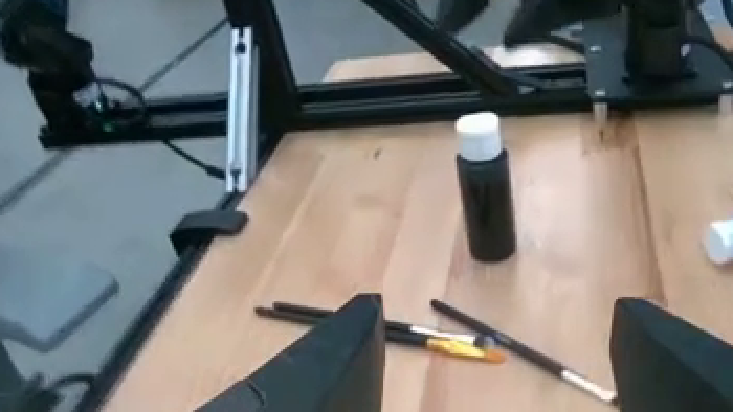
[request] does the camera sit more than 13 inches from the spot at pixel 252,139
Write 1 for yes and 0 for no.
[reply] 1
[request] How far from the camera would you say the spot at pixel 451,122 is?
[reply] 25.5 inches
[request] Depth to the spot at pixel 352,21, please.
[reply] 130.7 inches
[request] Is the spot at pixel 482,168 nearer to the point the photo was taken from than the spot at pixel 685,176? Write 1 for yes and 0 for no.
[reply] 1
